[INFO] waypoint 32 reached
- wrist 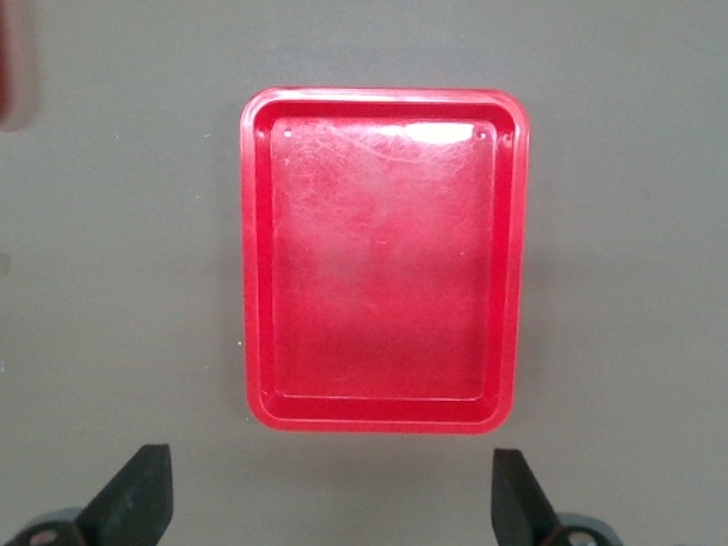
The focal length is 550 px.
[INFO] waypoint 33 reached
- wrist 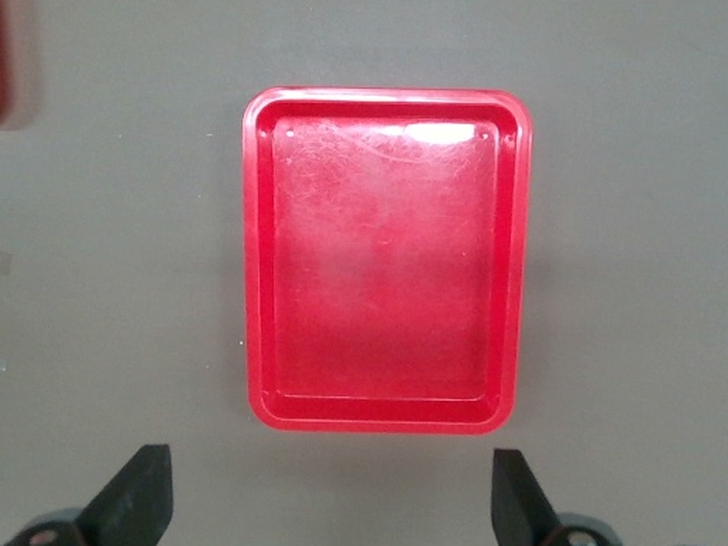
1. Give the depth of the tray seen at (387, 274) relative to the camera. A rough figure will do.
55cm
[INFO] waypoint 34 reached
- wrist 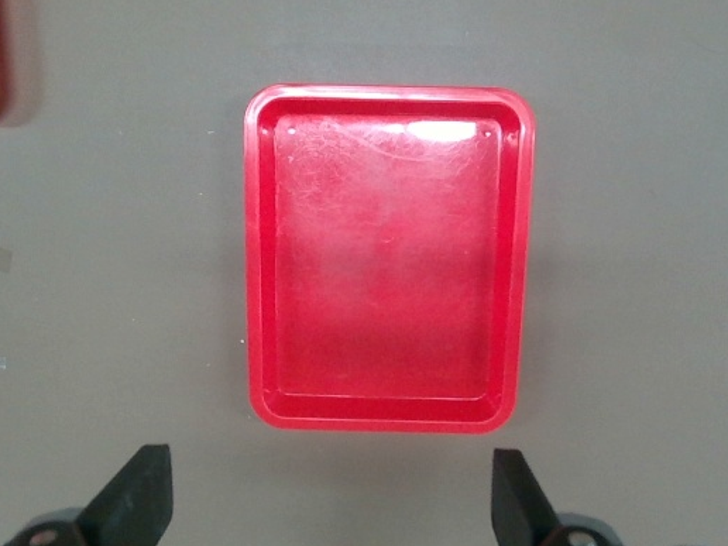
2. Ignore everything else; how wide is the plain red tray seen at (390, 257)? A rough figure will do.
26cm
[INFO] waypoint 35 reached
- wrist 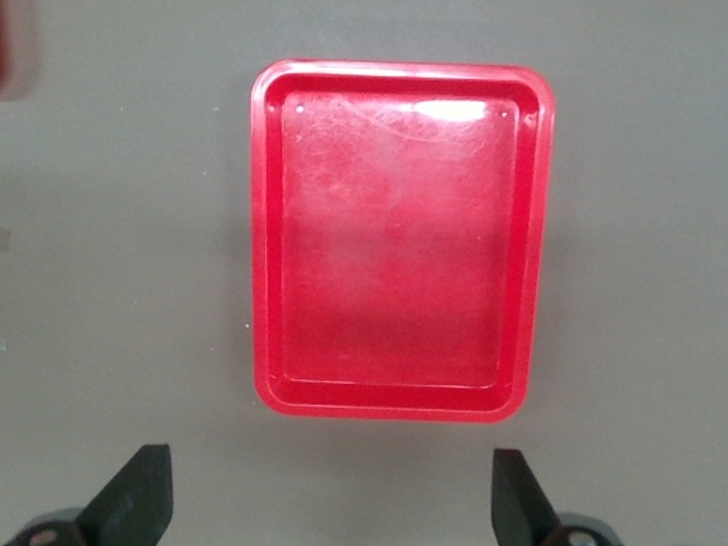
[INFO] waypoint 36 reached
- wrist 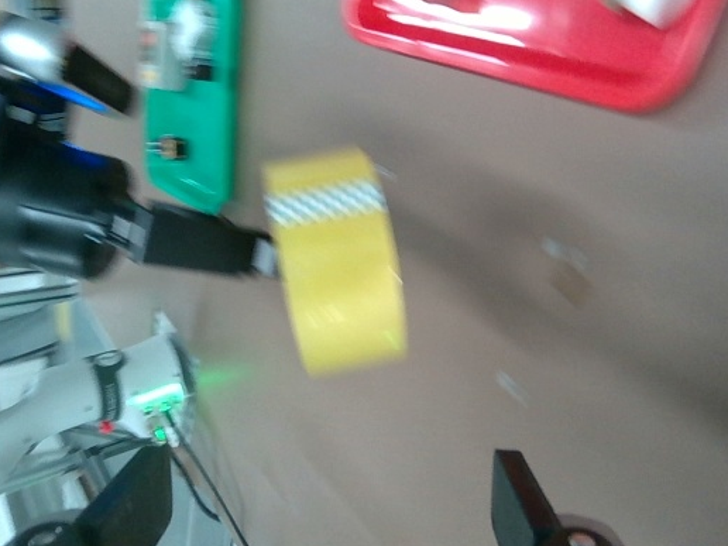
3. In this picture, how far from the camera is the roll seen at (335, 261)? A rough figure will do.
26cm
